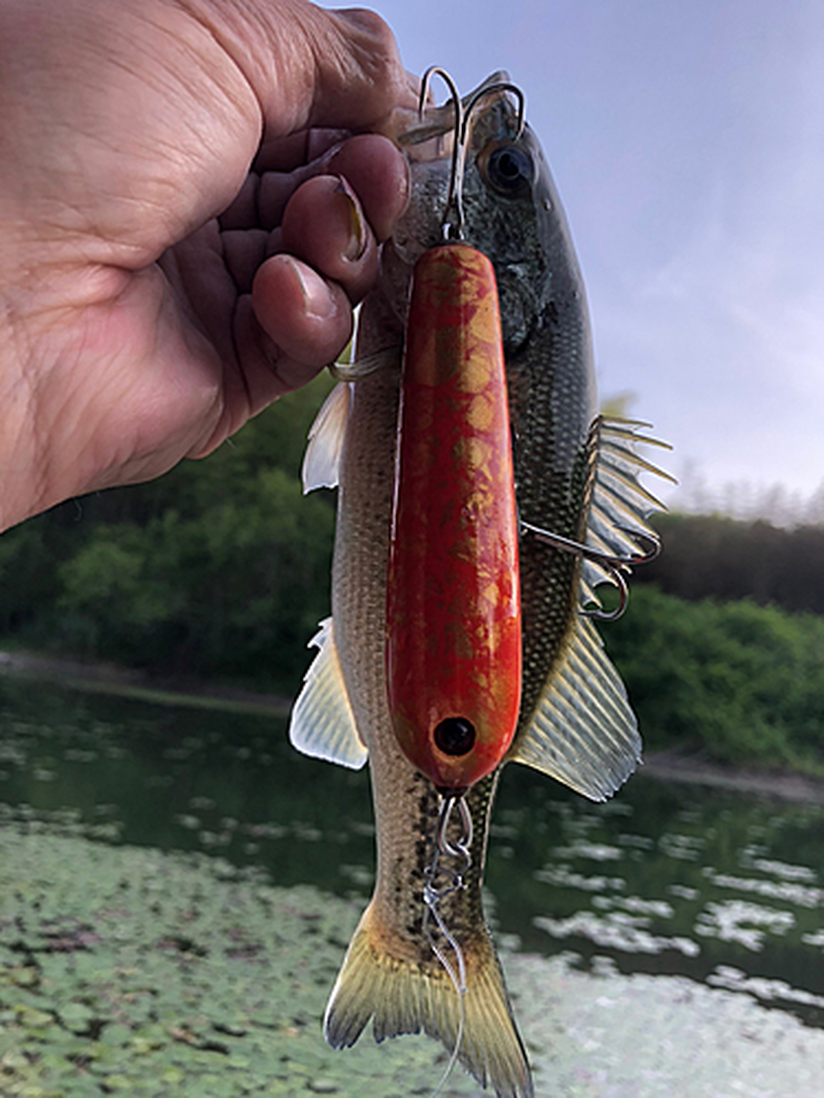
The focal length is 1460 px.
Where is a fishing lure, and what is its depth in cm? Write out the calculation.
Location: (453, 521)
Edges: (453, 791), (460, 119)
Size in pixels = √((460 − 453)² + (791 − 119)²) = 672 px
Physical size ≈ 12.5 cm
Depth = focal length × physical size ÷ size in pixels = 1460 × 12.5 ÷ 672 = 27.2 cm
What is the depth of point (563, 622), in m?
0.343
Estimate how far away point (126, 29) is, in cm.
32.8
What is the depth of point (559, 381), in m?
0.342
